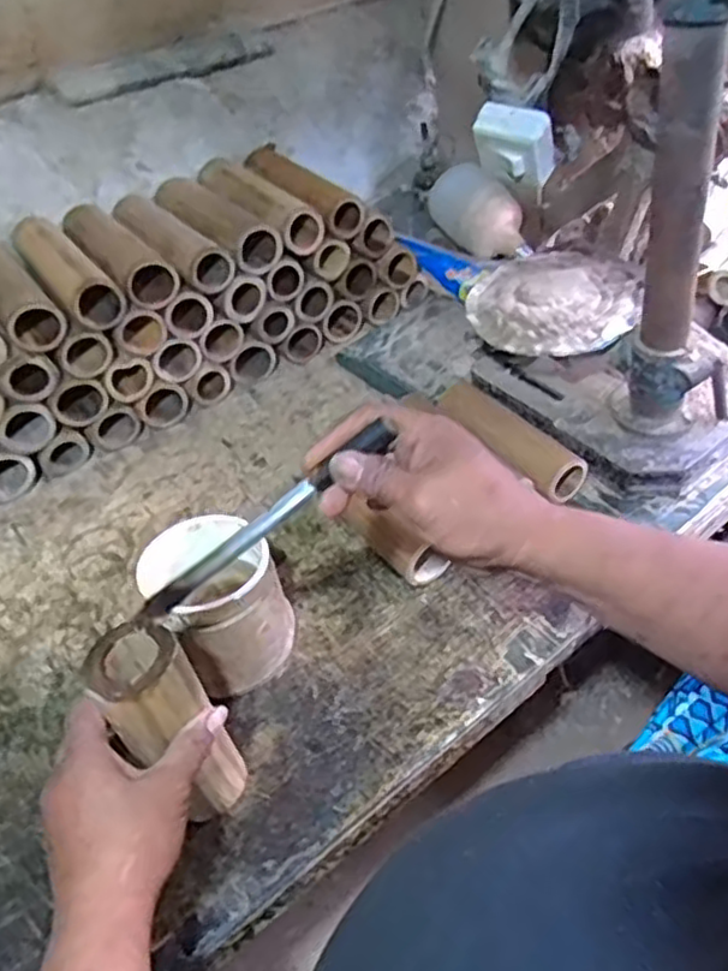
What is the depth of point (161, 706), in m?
0.49
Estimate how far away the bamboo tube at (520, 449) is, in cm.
79.3
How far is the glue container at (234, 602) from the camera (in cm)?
62.6
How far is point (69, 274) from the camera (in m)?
0.76
